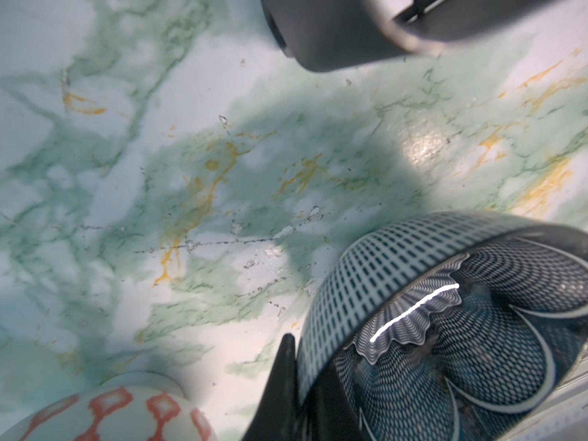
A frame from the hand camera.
What's the depth to the point at (513, 274)? Round it. Use a full sentence.
In this image, the depth of the point at (513, 274) is roughly 10 cm.
please estimate depth for the point at (529, 116)
Round it. Use a full sentence.
Looking through the camera, the point at (529, 116) is about 11 cm away.
What's the depth of the point at (151, 78) in this frame? Round it. Use a full sentence.
The point at (151, 78) has a depth from the camera of 8 cm.
What is the distance between the camera and the black bowl near (469, 323)? Round it. Use a full sentence.
The black bowl near (469, 323) has a depth from the camera of 12 cm.
Measure the black bowl near (469, 323) to the point at (390, 68), straight line. Round it. Use a full sentence.
Measured in 3D, the distance from the black bowl near (469, 323) to the point at (390, 68) is 12 cm.
Depth estimate for the point at (390, 68), please. Round it. Use a full sentence.
The camera is separated from the point at (390, 68) by 9 cm.
Which would the camera see as farther away: the point at (544, 425) or the point at (422, 258)? Use a full sentence.
In terms of distance to the camera, between the point at (544, 425) and the point at (422, 258) the larger belongs to the point at (544, 425).
